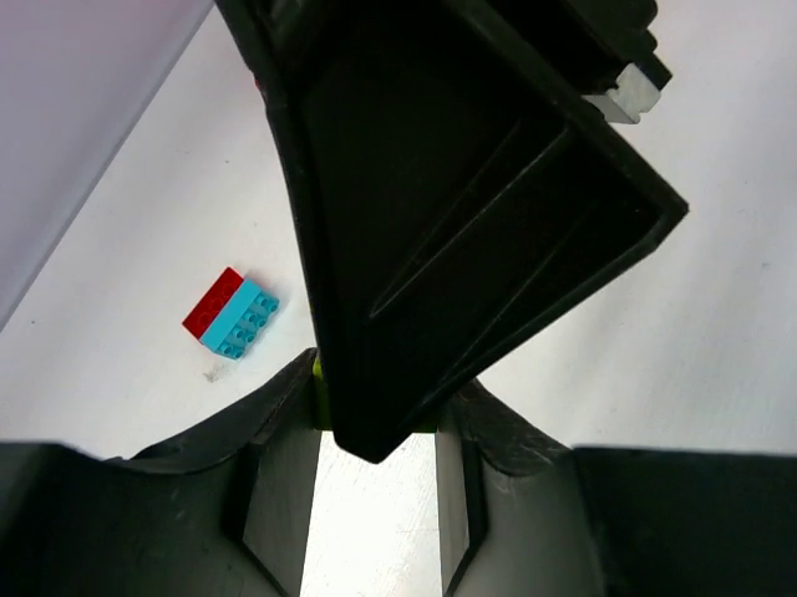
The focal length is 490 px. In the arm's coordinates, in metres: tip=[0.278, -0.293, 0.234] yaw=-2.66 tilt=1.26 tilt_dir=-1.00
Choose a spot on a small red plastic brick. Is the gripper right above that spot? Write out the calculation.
Small red plastic brick: at (203, 314)
Spot straight below the gripper: (466, 436)
Offset right in the image ≈ -0.212 m
Offset up in the image ≈ 0.102 m
Image right, in the arm's axes = (cos(yaw), sin(yaw)) = (cos(-2.66), sin(-2.66)) = (-0.886, -0.463)
Image up, in the arm's axes = (-sin(yaw), cos(yaw)) = (0.463, -0.886)
Move = offset right × image right + offset up × image up = -0.212 × (-0.886, -0.463) + 0.102 × (0.463, -0.886) = (0.235, 0.008) m
Target = tip + move = (0.278, -0.293) + (0.235, 0.008) = (0.513, -0.285) m
Length of the move = √(0.235² + 0.008²) = 0.235 m
Lined up (within 0.02 m)? 0.235 ≥ 0.02, so no
